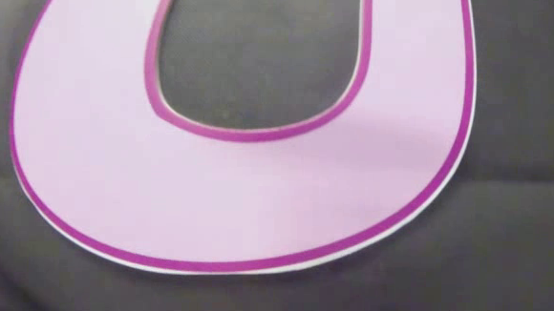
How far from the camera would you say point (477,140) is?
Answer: 14.4cm
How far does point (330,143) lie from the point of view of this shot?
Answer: 14.2cm
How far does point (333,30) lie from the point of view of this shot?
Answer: 14.3cm
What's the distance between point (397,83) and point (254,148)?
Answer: 7.7cm
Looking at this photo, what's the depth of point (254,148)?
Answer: 14.4cm
